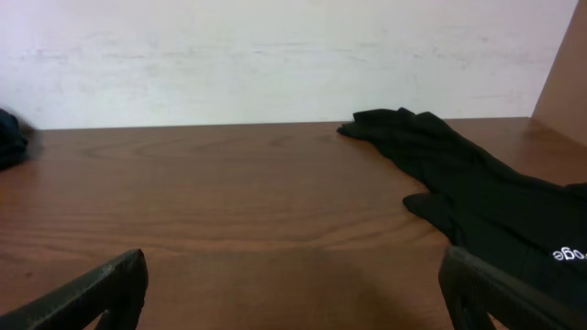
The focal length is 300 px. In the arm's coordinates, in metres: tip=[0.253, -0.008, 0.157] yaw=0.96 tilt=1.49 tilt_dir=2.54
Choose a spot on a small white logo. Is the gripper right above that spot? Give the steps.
Small white logo: pixel (565, 255)
Going straight down, the gripper lands: below the image
Offset right in the image ≈ 0.275 m
Offset up in the image ≈ 0.157 m
Image right, in the arm's axes = (cos(yaw), sin(yaw)) = (cos(0.96), sin(0.96)) = (0.574, 0.819)
Image up, in the arm's axes = (-sin(yaw), cos(yaw)) = (-0.819, 0.574)
Move = offset right × image right + offset up × image up = 0.275 × (0.574, 0.819) + 0.157 × (-0.819, 0.574) = (0.029, 0.315) m
Goal = tip + move = (0.253, -0.008) + (0.029, 0.315) = (0.282, 0.307) m
Distance to move = √(0.029² + 0.315²) = 0.316 m
Lined up (within 0.02 m)? 0.316 ≥ 0.02, so no
